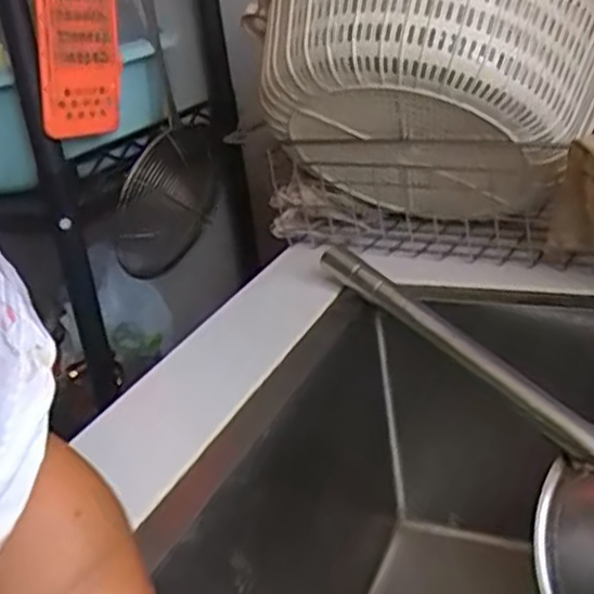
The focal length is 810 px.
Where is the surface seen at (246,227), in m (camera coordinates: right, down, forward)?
(-0.066, -0.092, 1.065)

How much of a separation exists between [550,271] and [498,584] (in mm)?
246

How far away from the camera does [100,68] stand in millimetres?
710

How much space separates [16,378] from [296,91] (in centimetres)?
43.4

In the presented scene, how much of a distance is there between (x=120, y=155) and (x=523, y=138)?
1.311ft

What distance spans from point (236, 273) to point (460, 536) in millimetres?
546

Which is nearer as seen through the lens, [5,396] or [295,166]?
[5,396]

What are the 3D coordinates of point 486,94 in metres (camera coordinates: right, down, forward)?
(0.131, -0.140, 0.554)

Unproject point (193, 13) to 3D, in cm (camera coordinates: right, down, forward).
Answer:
(-12.5, -34.2, 95.6)

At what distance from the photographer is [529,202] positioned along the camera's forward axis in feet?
2.08

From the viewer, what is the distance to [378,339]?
63.6 centimetres

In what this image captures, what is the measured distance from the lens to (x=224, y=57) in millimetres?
960

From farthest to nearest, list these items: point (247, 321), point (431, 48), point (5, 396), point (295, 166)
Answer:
point (247, 321), point (295, 166), point (431, 48), point (5, 396)

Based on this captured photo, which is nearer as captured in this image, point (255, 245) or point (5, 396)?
point (5, 396)

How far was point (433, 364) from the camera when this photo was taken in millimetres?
677

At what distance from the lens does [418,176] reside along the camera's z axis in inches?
26.08

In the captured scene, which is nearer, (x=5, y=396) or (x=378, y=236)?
(x=5, y=396)

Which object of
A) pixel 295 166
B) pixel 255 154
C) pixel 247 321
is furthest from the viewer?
pixel 255 154

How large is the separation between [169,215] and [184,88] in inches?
9.06

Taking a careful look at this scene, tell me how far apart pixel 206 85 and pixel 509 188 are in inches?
19.41

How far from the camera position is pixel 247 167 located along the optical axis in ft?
3.28

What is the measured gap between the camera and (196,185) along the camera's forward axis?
2.767 ft

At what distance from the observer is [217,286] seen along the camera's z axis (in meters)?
1.16
